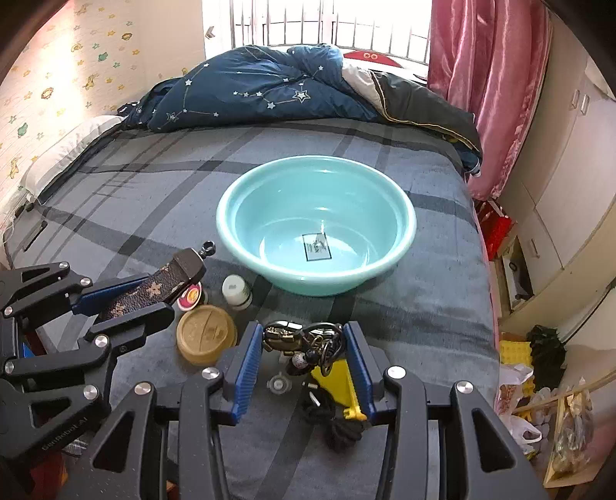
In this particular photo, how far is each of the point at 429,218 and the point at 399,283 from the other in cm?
18.3

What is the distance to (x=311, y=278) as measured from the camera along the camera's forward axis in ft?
0.765

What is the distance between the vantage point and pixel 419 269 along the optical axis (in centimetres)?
33.9

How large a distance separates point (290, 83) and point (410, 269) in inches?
29.69

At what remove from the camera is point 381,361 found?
0.086 meters

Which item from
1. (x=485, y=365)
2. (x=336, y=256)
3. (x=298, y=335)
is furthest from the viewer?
(x=336, y=256)

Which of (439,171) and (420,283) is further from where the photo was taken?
(439,171)

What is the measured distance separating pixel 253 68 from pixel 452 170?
731 millimetres

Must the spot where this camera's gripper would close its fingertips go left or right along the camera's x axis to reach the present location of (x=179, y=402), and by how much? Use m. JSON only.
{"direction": "left", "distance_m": 0.044}

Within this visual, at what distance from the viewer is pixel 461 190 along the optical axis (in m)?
0.486

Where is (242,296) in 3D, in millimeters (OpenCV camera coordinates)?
(-81, 39, 302)

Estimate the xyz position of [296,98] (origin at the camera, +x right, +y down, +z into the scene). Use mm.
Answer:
(-28, -572, 653)

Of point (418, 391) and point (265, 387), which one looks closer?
point (418, 391)

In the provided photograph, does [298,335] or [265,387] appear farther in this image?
[265,387]

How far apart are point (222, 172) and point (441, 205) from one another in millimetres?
517

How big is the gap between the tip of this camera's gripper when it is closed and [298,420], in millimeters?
160

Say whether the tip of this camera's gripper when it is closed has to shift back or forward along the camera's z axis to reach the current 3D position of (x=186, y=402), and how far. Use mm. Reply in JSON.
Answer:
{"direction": "back", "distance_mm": 70}

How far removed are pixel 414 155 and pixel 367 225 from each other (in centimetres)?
38.2

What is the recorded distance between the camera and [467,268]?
1.086 feet

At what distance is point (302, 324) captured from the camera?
296 millimetres

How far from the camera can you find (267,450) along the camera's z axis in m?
0.195

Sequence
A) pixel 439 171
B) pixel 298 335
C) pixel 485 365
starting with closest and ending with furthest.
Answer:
pixel 298 335 < pixel 485 365 < pixel 439 171

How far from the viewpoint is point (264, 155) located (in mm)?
576

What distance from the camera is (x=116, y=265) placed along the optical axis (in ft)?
1.169

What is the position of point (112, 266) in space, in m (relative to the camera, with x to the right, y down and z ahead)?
(-0.378, -0.001, 0.354)

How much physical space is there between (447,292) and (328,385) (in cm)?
22.0

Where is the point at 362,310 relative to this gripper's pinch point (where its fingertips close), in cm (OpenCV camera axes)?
(7.6, 2.1, 17.5)
